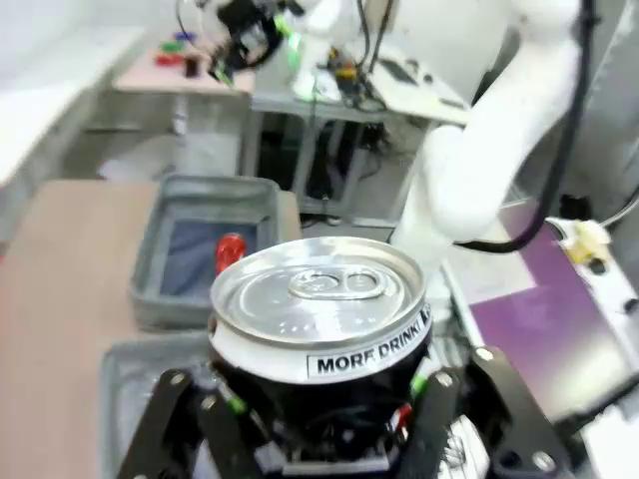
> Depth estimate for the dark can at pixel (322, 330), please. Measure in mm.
approximately 91 mm
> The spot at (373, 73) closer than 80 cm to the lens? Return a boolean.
false
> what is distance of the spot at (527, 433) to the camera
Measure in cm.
approximately 7.2 cm
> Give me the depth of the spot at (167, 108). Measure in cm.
approximately 281.1 cm
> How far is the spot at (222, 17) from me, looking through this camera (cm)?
approximately 42.1 cm
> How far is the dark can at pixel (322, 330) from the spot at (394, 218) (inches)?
approximately 85.9 in
